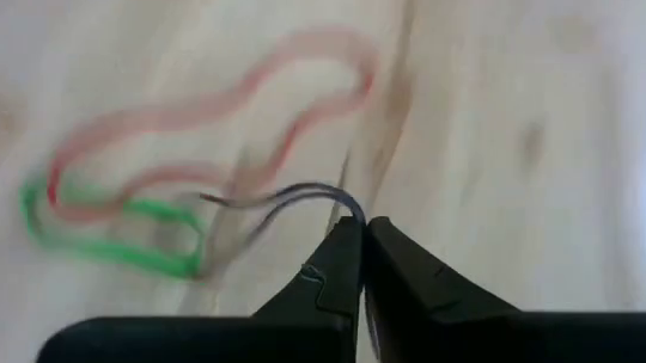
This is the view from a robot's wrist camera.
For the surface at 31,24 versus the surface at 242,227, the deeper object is the surface at 31,24.
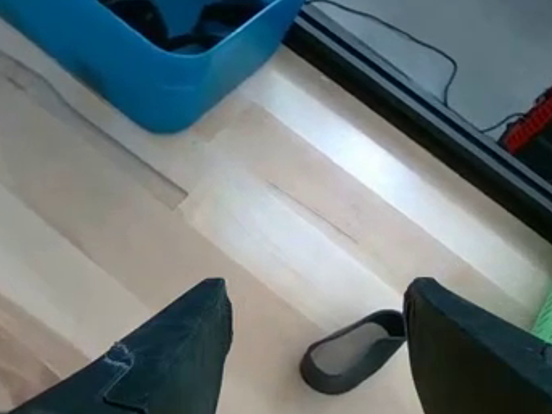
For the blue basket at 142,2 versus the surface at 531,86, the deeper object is the surface at 531,86.
